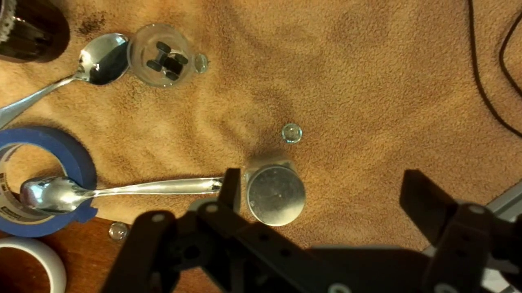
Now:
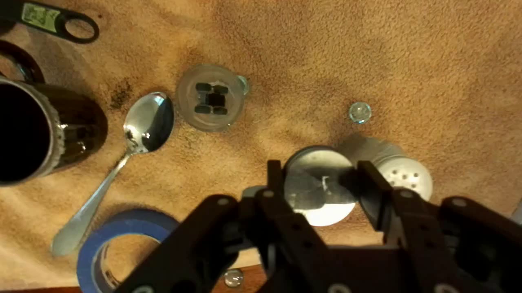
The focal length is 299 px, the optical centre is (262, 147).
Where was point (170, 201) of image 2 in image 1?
[91, 135]
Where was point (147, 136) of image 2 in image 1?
[96, 67]
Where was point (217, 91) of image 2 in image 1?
[177, 59]
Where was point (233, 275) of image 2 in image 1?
[119, 228]
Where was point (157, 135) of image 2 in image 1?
[106, 72]
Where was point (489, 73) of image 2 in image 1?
[411, 149]
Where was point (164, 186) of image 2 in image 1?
[93, 120]
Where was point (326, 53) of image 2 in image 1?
[285, 71]
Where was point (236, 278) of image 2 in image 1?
[121, 232]
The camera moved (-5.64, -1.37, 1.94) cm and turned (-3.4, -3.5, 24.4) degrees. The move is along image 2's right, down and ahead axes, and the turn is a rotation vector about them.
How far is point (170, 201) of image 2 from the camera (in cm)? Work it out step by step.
Match in image 1: (91, 135)
Lens distortion: small
With the camera's turn undone = (91, 135) rotated by (3.4, 3.5, -24.4) degrees = (121, 184)
Parallax in x = 121 - 170 = -49 px
Pixels from centre = 121 - 262 = -141 px
Depth = (focal length * move right - pixels from centre * move ahead) / parallax = (299 * (-5.64) - (-141) * 1.94) / (-49) = (-1686.36 - (-273.54)) / (-49) = -1412.82 / (-49) = 28.8 cm
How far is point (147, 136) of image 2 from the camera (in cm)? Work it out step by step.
Match in image 1: (96, 67)
Lens distortion: small
With the camera's turn undone = (96, 67) rotated by (3.4, 3.5, -24.4) degrees = (96, 122)
Parallax in x = 96 - 147 = -51 px
Pixels from centre = 96 - 262 = -166 px
Depth = (focal length * move right - pixels from centre * move ahead) / parallax = (299 * (-5.64) - (-166) * 1.94) / (-51) = (-1686.36 - (-322.04)) / (-51) = -1364.32 / (-51) = 26.8 cm
